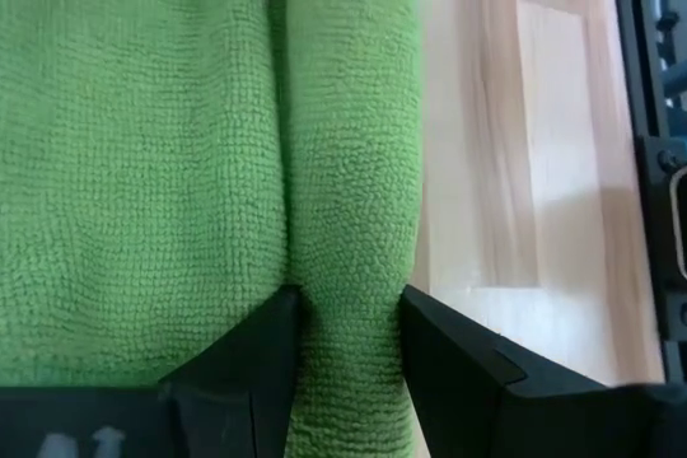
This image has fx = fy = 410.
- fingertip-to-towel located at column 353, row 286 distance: 1.2 centimeters
